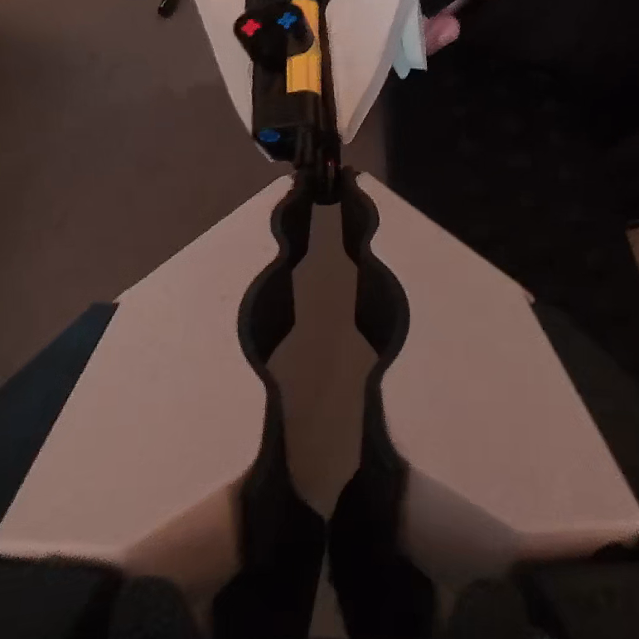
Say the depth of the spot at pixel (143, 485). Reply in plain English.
The camera is 7.3 cm from the spot at pixel (143, 485).
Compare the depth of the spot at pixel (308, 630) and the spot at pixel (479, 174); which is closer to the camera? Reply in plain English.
Looks like the spot at pixel (308, 630).
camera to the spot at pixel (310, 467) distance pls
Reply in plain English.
I'd say 19.3 cm.
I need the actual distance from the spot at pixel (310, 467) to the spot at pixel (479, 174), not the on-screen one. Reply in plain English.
That's roughly 13.1 cm.
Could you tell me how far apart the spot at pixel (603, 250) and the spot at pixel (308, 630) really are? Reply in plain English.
About 17.0 cm.
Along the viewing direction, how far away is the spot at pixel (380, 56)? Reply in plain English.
It's roughly 14.6 cm from the lens.
